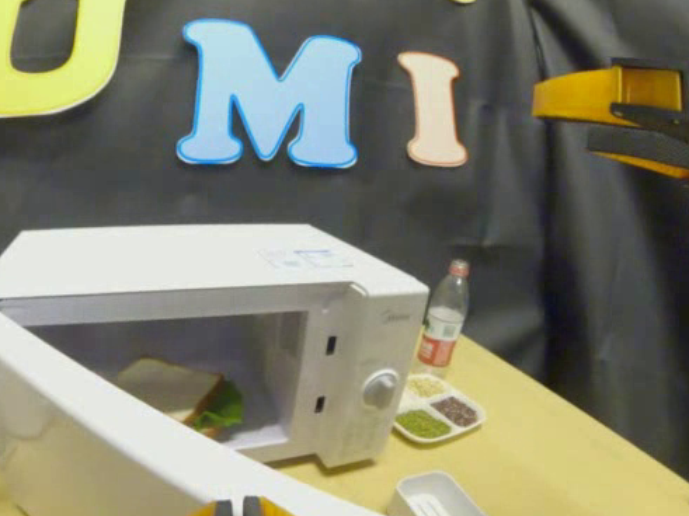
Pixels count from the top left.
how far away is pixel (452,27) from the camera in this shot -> 978 millimeters.
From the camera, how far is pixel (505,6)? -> 1058 millimeters.
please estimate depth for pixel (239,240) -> 554 millimeters.
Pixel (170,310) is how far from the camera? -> 352 millimeters.
